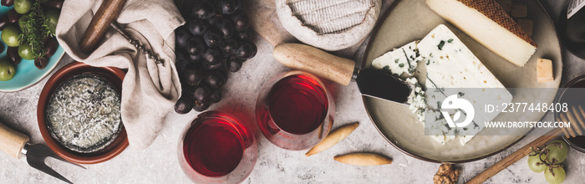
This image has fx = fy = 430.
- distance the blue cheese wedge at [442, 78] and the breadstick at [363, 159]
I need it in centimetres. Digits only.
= 14.3
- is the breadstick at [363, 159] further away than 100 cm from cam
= no
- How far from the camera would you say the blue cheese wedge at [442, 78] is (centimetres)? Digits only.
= 52.7
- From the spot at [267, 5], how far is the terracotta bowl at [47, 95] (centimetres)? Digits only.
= 29.0
